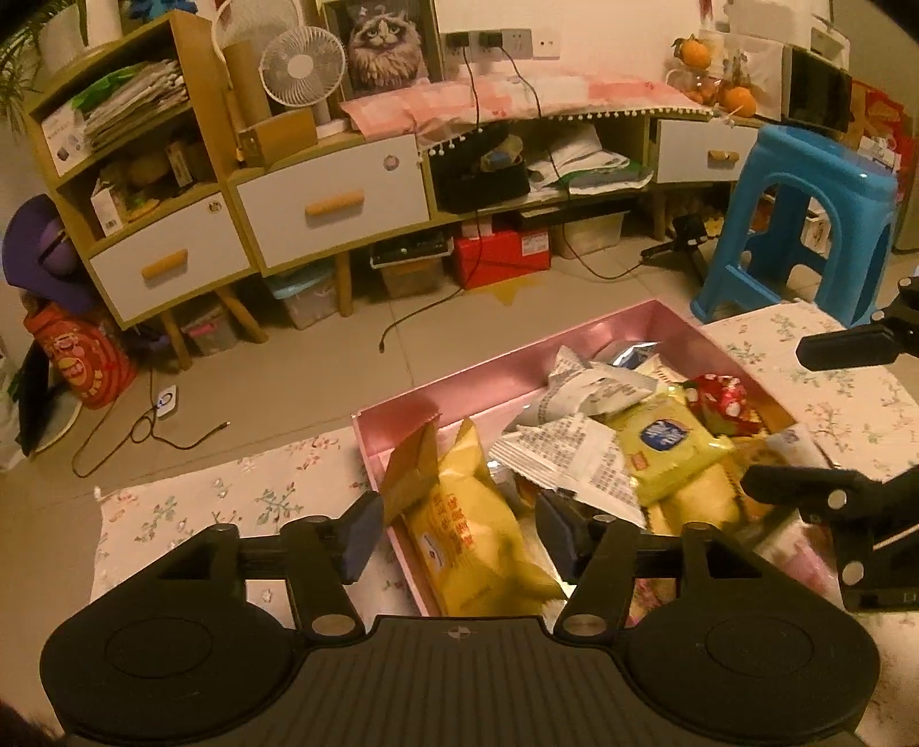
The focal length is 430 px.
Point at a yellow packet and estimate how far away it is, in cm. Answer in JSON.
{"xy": [464, 530], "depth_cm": 19.5}
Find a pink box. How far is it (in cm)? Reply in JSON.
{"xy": [489, 392], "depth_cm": 30.7}
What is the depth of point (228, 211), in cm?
70.3
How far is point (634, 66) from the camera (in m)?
0.903
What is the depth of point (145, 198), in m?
0.678
